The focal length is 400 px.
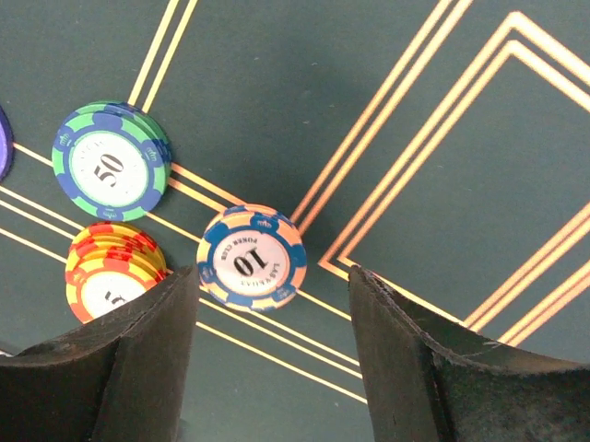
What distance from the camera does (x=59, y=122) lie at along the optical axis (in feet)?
0.45

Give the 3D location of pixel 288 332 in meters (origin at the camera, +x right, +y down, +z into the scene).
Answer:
(-0.003, 0.051, 0.182)

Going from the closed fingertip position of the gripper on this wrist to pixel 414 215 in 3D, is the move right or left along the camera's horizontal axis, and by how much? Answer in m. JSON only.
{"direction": "right", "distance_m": 0.054}

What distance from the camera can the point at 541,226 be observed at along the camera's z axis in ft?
0.52

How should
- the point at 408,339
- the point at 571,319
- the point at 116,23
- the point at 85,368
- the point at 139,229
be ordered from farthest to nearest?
the point at 571,319 → the point at 139,229 → the point at 116,23 → the point at 408,339 → the point at 85,368

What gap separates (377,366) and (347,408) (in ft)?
0.36

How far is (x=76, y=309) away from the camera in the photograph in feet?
0.51

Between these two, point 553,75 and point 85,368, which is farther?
point 553,75

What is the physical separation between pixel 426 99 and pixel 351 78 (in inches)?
1.03

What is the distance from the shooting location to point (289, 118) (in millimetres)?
138

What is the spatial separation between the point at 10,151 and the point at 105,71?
49 mm

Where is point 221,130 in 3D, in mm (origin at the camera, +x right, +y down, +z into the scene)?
(-26, -32, 140)

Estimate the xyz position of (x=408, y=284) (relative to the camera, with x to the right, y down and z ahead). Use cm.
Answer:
(4.7, 2.7, 17.0)

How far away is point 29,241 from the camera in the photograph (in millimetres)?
160

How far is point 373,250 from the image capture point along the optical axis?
0.16 meters

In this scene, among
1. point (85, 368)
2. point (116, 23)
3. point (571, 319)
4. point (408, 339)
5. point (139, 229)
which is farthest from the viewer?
point (571, 319)

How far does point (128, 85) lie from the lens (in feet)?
0.44

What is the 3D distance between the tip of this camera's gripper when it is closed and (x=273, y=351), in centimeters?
5.1

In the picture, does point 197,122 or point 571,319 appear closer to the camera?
point 197,122

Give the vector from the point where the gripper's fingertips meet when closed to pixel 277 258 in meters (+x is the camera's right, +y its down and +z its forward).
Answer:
(0.002, -0.015, -0.004)

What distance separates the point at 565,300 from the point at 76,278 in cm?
20.1

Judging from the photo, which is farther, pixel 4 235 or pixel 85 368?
pixel 4 235

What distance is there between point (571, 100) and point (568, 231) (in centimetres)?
5.1

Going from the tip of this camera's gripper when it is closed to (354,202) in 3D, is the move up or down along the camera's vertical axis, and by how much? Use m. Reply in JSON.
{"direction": "up", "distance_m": 0.035}

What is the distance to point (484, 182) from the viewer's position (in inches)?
5.89

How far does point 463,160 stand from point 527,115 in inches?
0.97

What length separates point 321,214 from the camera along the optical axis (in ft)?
0.51
